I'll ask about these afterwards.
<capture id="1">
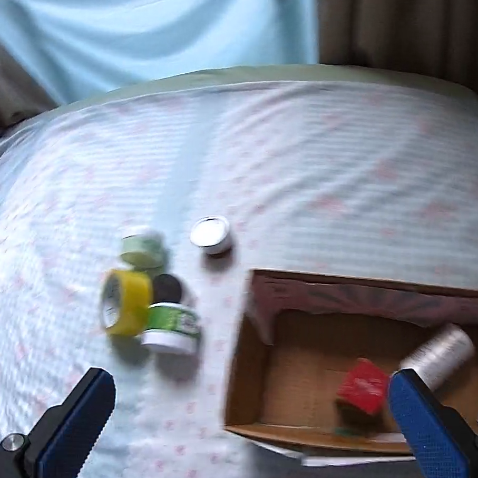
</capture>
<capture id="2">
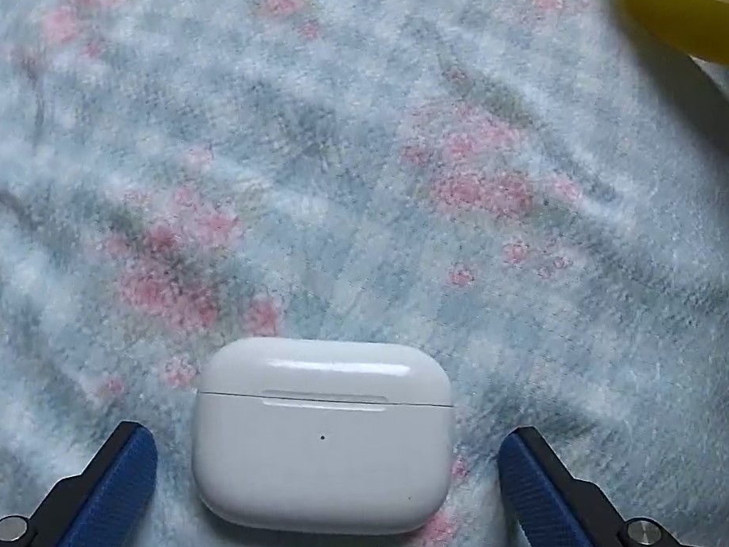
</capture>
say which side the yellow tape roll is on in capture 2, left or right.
right
